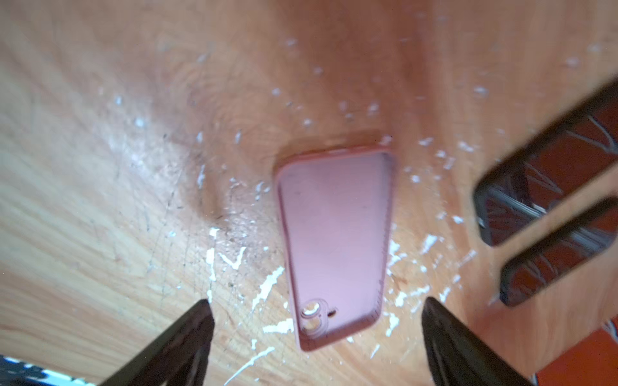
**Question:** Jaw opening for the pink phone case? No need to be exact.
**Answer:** It measures about 8cm.

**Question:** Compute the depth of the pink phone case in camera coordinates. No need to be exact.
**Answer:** About 15cm from the camera.

